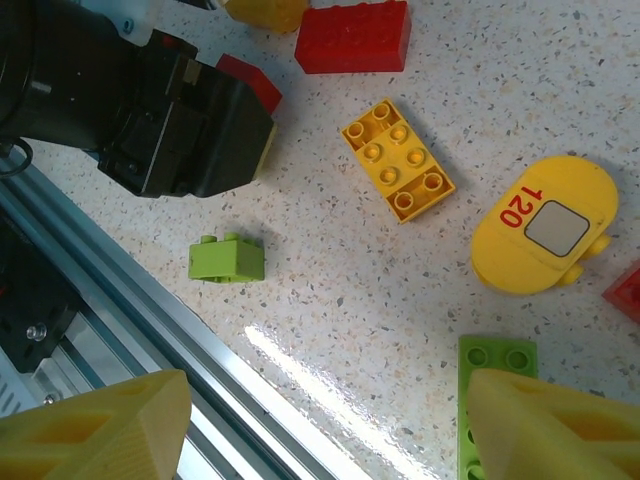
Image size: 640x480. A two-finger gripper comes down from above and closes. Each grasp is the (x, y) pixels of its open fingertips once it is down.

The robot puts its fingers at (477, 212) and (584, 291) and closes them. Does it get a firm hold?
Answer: Yes

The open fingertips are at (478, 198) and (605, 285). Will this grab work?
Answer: Yes

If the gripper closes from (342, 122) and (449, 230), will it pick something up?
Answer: Yes

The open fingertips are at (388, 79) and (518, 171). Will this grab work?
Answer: No

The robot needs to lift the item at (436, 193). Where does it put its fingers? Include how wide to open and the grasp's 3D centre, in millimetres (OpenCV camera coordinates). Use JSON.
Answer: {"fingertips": [[357, 195], [441, 138]], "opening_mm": 54, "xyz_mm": [42, -41, 212]}

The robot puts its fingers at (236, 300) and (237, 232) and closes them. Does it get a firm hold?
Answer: Yes

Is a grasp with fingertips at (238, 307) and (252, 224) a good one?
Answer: Yes

